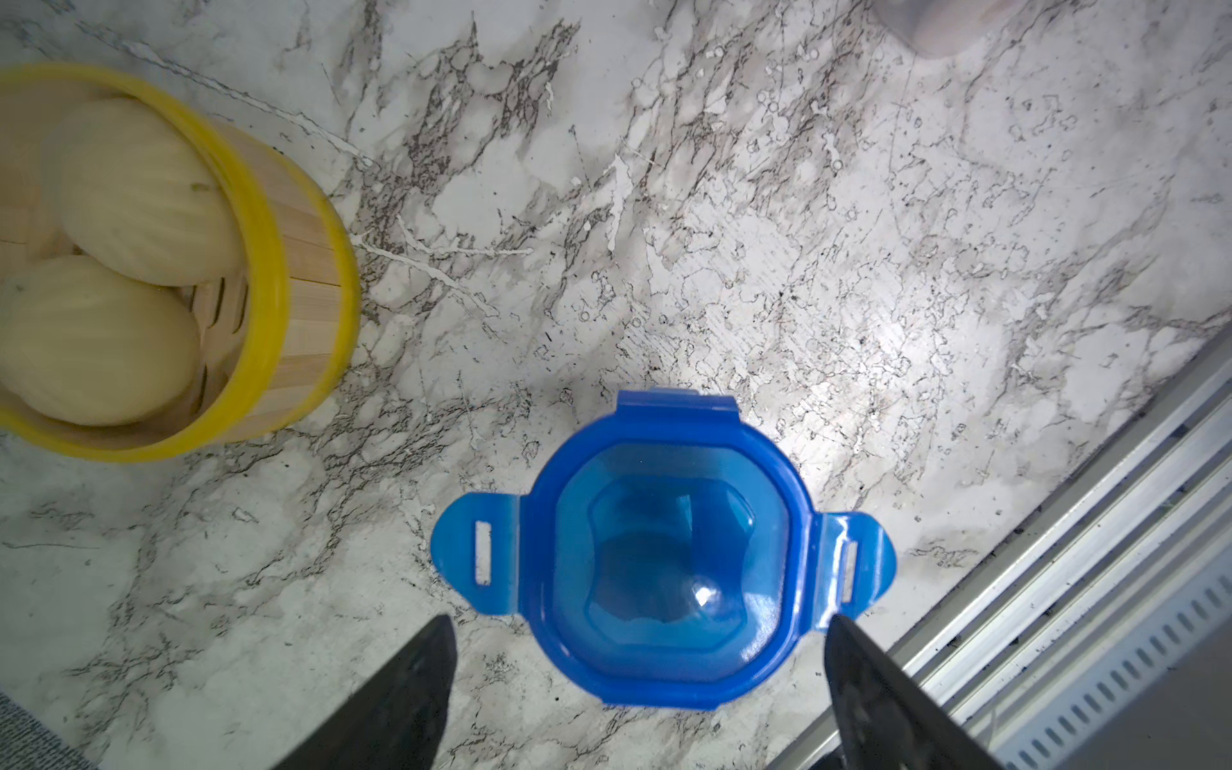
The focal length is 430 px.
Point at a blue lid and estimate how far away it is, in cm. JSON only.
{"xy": [669, 563], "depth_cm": 11.4}
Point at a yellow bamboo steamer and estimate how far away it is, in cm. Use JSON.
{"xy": [276, 316], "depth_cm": 19.3}
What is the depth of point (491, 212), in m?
0.239
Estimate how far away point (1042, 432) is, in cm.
26.3
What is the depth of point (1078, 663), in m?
0.283
